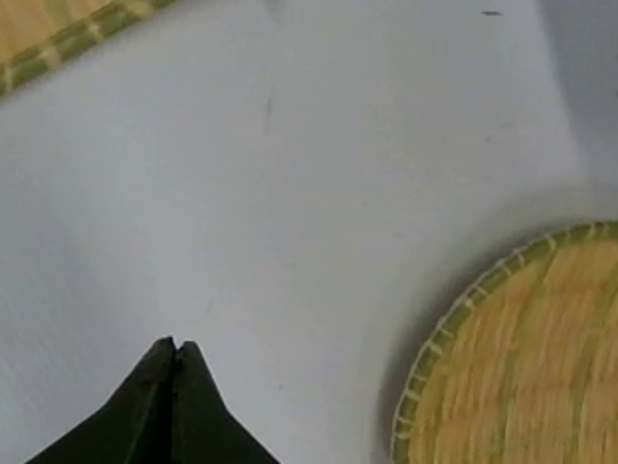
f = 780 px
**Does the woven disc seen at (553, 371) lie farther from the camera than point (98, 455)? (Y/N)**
Y.

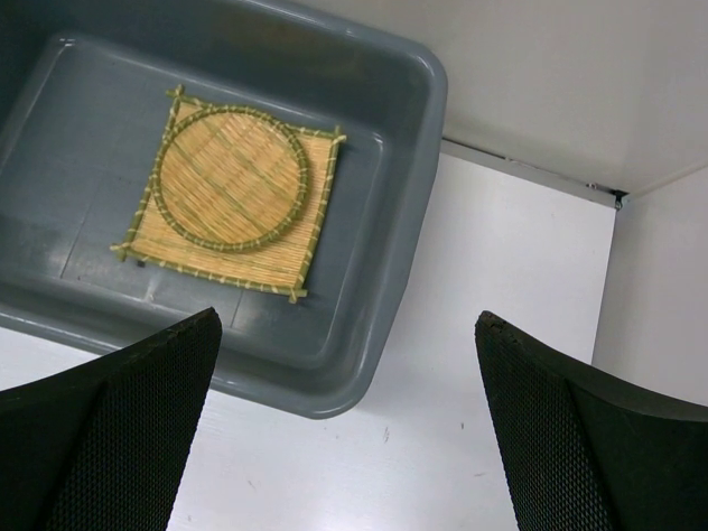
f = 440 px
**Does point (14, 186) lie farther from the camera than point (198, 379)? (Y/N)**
Y.

